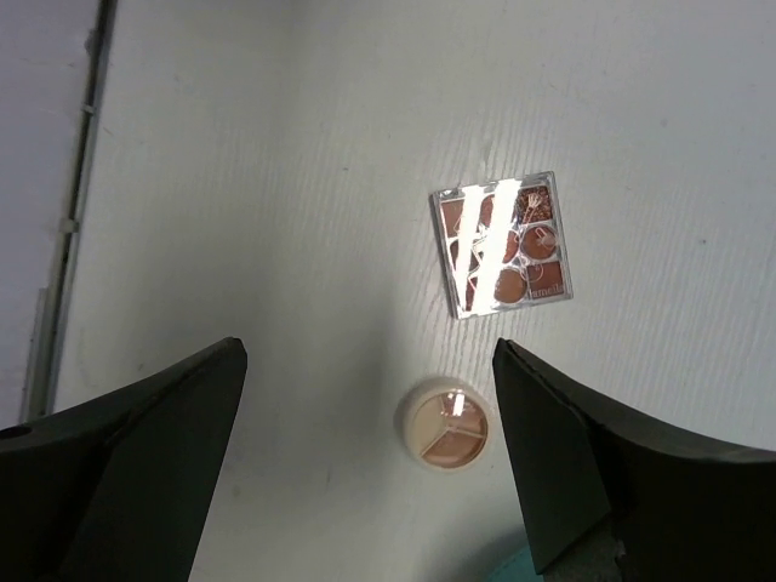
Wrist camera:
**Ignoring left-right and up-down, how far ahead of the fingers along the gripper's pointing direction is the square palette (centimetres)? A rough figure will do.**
12 cm

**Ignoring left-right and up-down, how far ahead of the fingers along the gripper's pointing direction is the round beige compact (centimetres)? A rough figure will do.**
3 cm

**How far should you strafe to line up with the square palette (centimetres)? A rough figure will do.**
Right: 7 cm

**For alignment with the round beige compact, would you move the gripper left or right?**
Right

